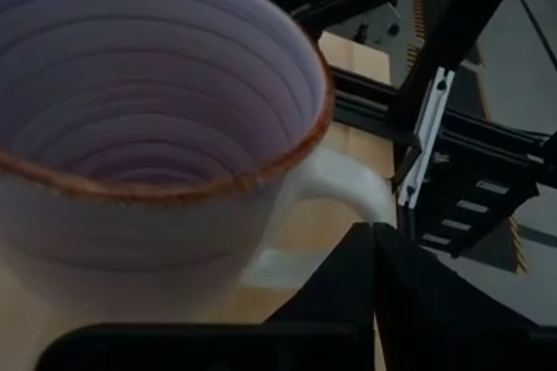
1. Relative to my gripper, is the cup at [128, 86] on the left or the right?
left
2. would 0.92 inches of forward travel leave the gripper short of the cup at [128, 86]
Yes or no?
yes
